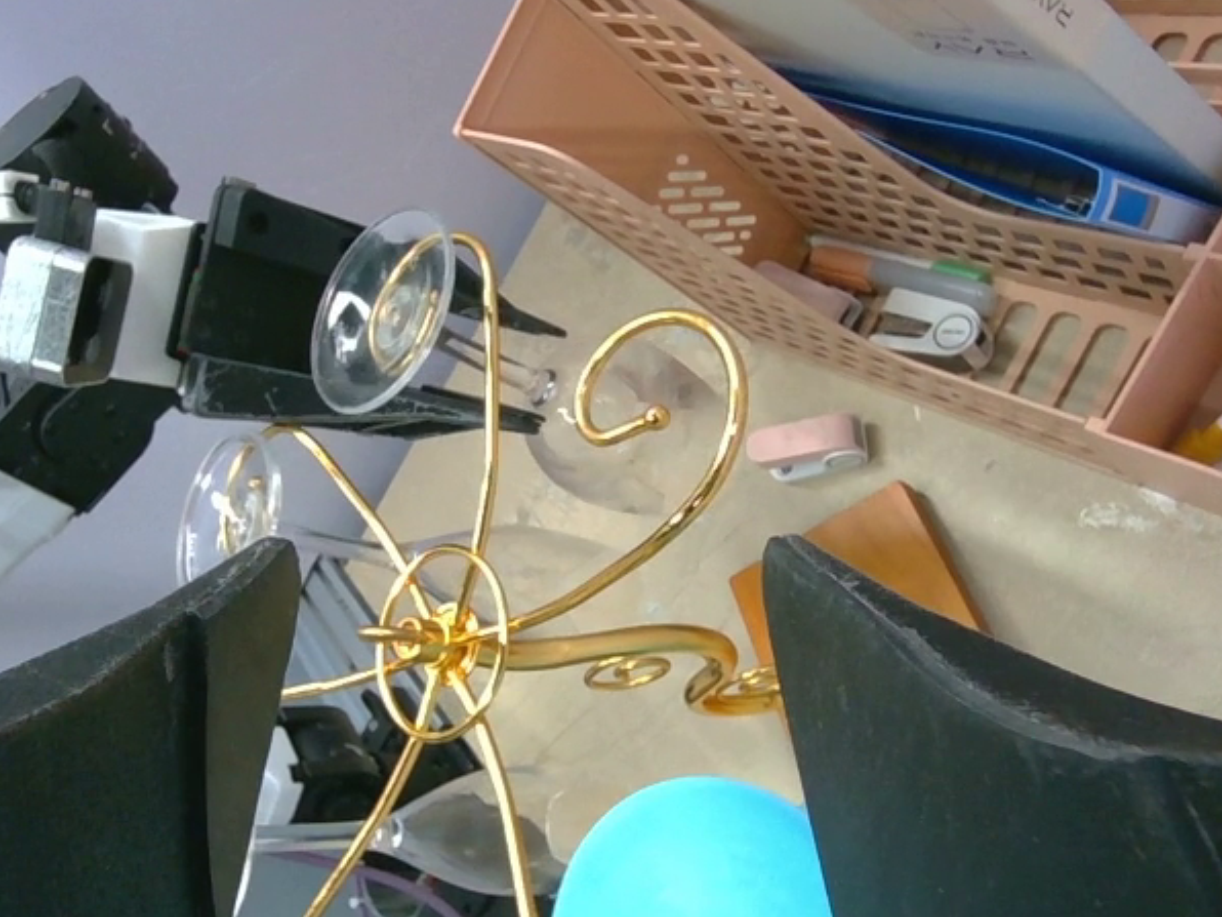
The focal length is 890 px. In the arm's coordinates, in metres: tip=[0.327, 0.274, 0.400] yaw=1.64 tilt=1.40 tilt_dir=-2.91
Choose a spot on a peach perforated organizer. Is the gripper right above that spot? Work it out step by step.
Peach perforated organizer: at (628, 107)
Going straight down, the gripper lands at: (1119, 756)
Gap right in the image ≈ -0.106 m
Gap up in the image ≈ 0.320 m
Image right, in the arm's axes = (cos(yaw), sin(yaw)) = (cos(1.64), sin(1.64)) = (-0.069, 0.998)
Image up, in the arm's axes = (-sin(yaw), cos(yaw)) = (-0.998, -0.069)
Move = gap right · image right + gap up · image up = -0.106 · (-0.069, 0.998) + 0.320 · (-0.998, -0.069) = (-0.312, -0.128) m
Goal = tip + move = (0.327, 0.274) + (-0.312, -0.128) = (0.015, 0.146) m
Distance to move = √((-0.312)² + (-0.128)²) = 0.337 m
Lined up (within 0.02 m)? 0.337 ≥ 0.02, so no
